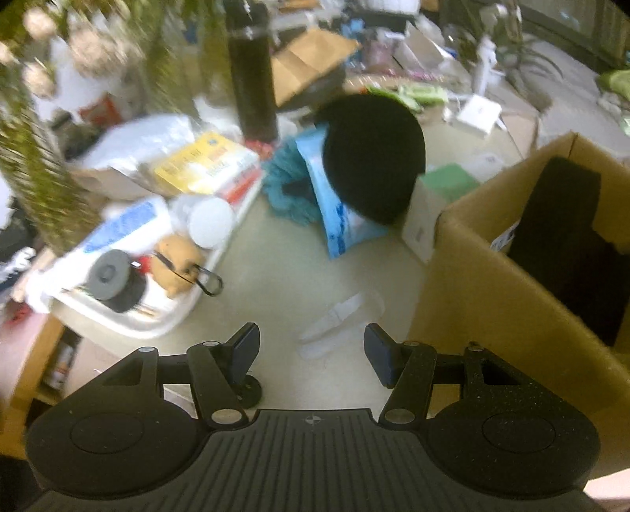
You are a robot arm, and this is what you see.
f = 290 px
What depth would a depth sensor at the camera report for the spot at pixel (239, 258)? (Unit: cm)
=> 30.4 centimeters
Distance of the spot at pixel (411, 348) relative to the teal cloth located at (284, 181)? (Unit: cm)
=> 23.1 centimeters
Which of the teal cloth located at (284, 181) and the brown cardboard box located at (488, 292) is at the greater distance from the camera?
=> the teal cloth
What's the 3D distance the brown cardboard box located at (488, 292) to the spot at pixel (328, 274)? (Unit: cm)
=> 19.8 centimeters
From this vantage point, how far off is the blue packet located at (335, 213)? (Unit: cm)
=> 27.5 centimeters
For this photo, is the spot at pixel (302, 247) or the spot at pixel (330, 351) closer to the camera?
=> the spot at pixel (330, 351)
